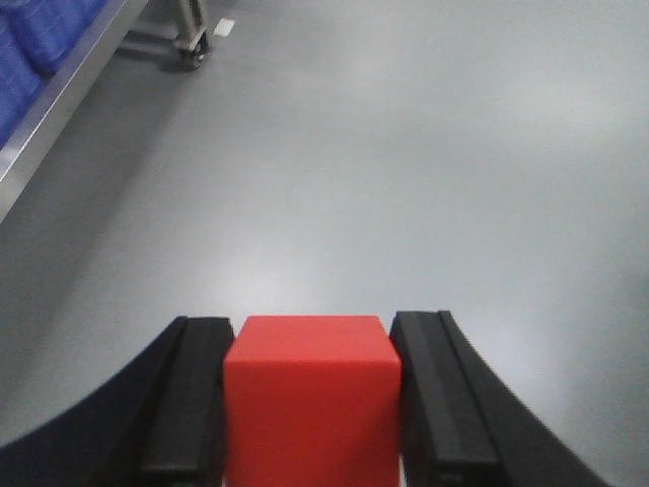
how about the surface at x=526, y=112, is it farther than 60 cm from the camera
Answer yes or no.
yes
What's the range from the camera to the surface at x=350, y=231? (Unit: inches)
Around 49.6 in.
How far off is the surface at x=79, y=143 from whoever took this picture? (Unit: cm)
Its depth is about 138.2 cm.
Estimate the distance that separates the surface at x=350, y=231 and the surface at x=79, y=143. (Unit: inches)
Somewhere around 30.7 in.
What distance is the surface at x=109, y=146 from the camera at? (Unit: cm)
Roughly 138.0 cm.
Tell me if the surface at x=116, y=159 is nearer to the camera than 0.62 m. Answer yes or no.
no
